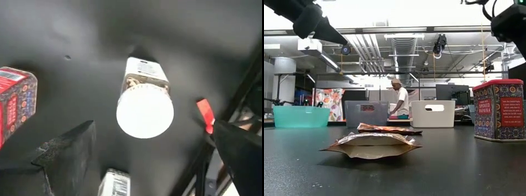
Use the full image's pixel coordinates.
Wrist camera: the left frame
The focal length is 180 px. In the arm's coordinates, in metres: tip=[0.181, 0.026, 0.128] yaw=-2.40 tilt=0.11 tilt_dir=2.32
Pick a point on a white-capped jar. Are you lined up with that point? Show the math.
White-capped jar: pixel (143, 108)
Going straight down, the gripper lands at: (155, 104)
Offset right in the picture ≈ -0.009 m
Offset up in the picture ≈ -0.003 m
Picture right, in the arm's axes = (cos(yaw), sin(yaw)) = (cos(-2.40), sin(-2.40)) = (-0.737, -0.675)
Picture up, in the arm's axes = (-sin(yaw), cos(yaw)) = (0.675, -0.737)
Move = offset right × picture right + offset up × picture up = -0.009 × (-0.737, -0.675) + (-0.003) × (0.675, -0.737) = (0.005, 0.008) m
Goal = tip + move = (0.181, 0.026) + (0.005, 0.008) = (0.186, 0.034) m
Distance to move = √(0.005² + 0.008²) = 0.009 m
Lined up (within 0.02 m)? 0.009 < 0.02, so yes
